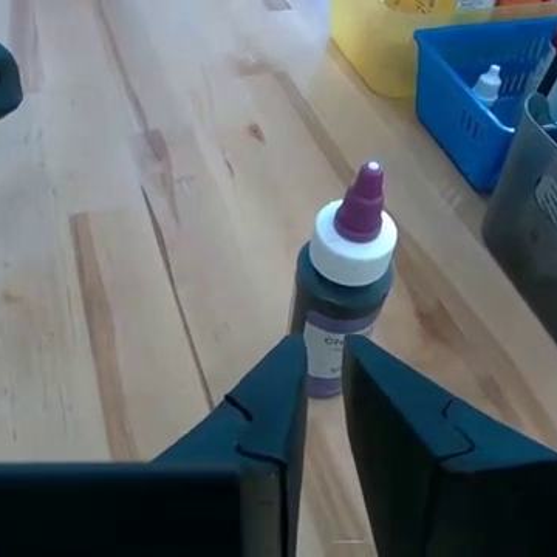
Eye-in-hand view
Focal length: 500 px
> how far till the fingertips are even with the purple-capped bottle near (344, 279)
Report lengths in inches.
2.2 inches
